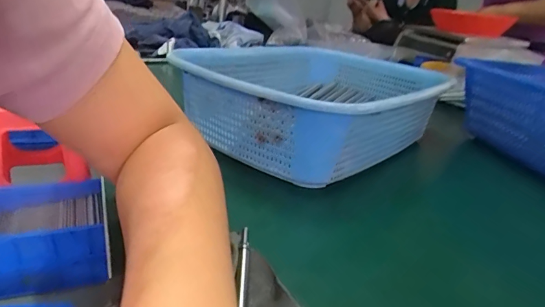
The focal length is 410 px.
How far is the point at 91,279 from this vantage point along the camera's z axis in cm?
119.2

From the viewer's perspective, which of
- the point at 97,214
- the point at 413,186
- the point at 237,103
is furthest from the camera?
the point at 97,214

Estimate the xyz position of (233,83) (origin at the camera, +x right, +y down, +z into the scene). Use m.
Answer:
(-0.035, -0.063, 0.372)

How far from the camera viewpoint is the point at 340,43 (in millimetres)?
1083

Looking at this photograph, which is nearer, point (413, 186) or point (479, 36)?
point (413, 186)

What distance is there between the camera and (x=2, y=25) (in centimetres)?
20.0

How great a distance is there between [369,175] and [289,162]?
1.595 ft

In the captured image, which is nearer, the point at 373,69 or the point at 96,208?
the point at 373,69

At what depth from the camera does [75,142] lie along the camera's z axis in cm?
25.5

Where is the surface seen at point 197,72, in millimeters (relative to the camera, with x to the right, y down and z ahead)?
(-72, -79, 400)

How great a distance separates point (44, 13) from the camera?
8.31 inches

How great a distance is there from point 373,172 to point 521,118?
0.324 meters

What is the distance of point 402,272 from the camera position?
76.7 cm

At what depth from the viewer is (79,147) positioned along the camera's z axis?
0.841ft

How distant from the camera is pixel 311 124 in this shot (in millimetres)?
337

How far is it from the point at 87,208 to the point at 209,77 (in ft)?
3.376

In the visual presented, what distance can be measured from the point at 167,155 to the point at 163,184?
1.03 inches

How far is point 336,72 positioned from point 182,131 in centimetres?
38.8

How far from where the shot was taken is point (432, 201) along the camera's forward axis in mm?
648

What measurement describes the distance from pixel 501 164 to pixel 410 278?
0.321m

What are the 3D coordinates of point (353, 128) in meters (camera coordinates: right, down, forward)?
(0.069, -0.021, 0.356)

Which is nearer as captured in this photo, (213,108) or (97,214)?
(213,108)

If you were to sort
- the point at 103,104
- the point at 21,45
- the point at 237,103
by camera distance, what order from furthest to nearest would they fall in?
1. the point at 237,103
2. the point at 103,104
3. the point at 21,45
